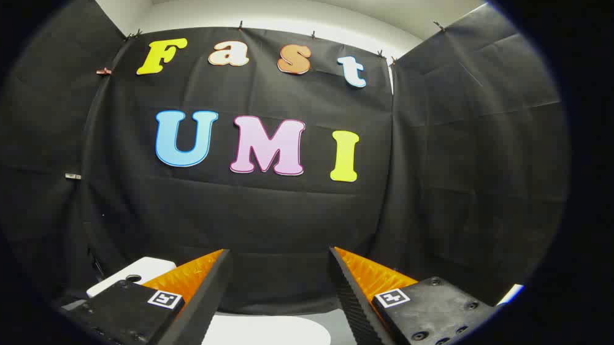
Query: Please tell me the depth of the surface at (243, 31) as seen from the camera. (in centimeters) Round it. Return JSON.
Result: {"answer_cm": 101}
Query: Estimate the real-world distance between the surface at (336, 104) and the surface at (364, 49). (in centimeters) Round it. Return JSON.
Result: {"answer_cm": 78}
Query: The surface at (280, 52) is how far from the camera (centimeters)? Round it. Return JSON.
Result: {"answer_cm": 110}
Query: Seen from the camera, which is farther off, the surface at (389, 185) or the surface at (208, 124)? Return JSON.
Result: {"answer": "surface at (389, 185)"}
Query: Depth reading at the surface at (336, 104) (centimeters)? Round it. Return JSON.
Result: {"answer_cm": 120}
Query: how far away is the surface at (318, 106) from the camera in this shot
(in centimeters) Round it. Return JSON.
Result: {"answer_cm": 115}
